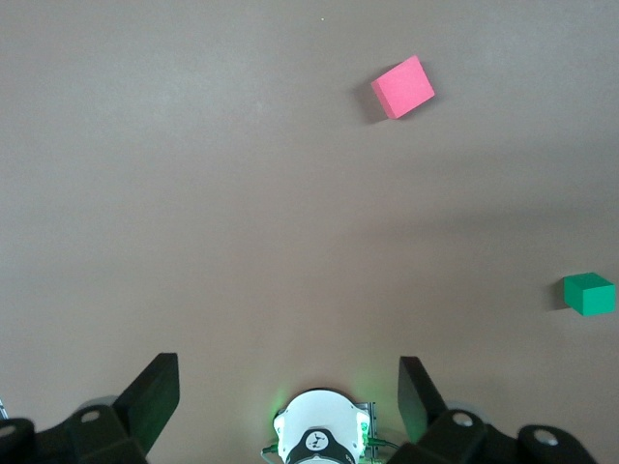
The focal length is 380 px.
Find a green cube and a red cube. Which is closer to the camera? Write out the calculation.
Green cube: pixel (589, 293), depth ≈ 59.7 cm
Red cube: pixel (403, 86), depth ≈ 50.2 cm
Depths: 50.2 < 59.7
Closer: red cube
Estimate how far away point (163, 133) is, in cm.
58.9
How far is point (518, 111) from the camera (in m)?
0.562
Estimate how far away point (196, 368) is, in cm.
72.4
